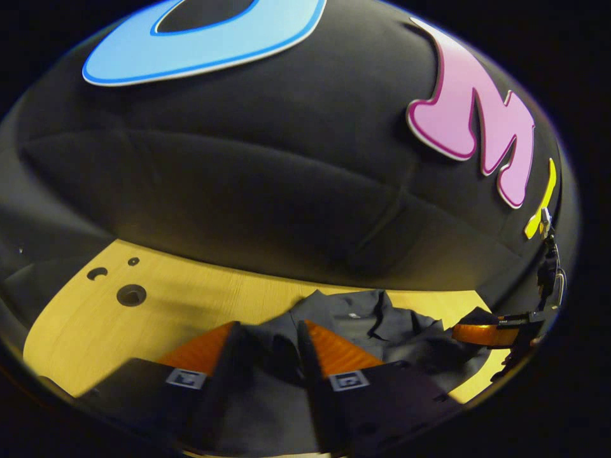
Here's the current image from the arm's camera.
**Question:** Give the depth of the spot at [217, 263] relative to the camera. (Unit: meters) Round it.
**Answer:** 0.33 m.

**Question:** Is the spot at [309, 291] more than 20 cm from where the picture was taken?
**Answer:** Yes.

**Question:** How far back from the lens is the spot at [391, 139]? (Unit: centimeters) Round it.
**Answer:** 17 cm.

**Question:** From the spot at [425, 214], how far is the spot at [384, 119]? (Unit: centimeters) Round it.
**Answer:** 16 cm.

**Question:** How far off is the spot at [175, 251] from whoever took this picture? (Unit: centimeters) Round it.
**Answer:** 31 cm.

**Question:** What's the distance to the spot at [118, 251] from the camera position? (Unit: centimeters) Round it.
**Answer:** 28 cm.

